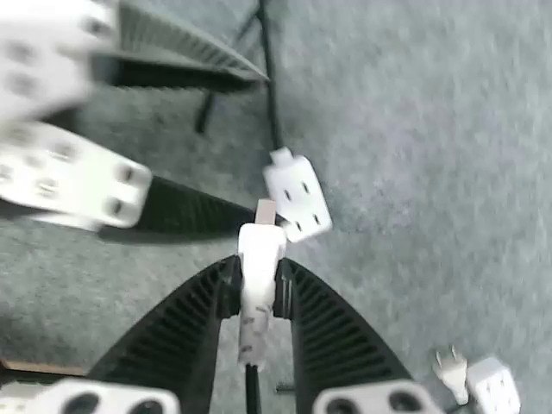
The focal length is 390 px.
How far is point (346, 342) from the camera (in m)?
0.092
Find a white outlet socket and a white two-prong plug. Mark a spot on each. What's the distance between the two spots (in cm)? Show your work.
White outlet socket: pixel (297, 194), depth: about 23.6 cm
White two-prong plug: pixel (259, 260), depth: about 12.4 cm
Offset across the image: about 3.0 cm
Depth offset = 23.6 - 12.4 = 11.2 cm
Distance = sqrt(offset across the image^2 + depth offset^2) = sqrt(3.0^2 + 11.2^2) = 11.6 cm
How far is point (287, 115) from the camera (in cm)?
24.3
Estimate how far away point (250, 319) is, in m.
0.125
